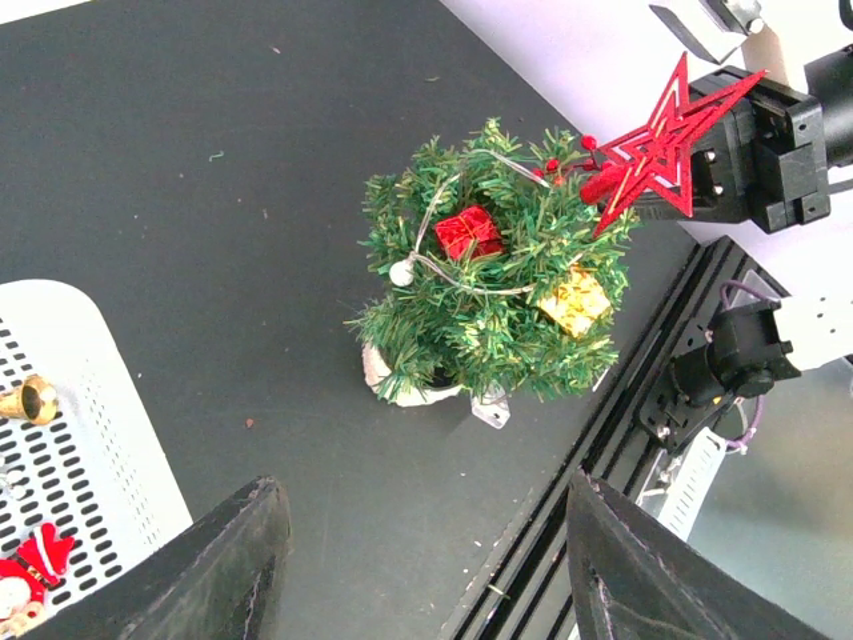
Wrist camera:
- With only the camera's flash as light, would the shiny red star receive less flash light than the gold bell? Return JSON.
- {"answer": "no"}
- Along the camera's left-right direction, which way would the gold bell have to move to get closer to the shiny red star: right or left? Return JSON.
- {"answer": "right"}
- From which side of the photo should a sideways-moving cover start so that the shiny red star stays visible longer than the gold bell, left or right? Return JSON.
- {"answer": "left"}
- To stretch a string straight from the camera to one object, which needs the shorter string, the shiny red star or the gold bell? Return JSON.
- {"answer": "the shiny red star"}
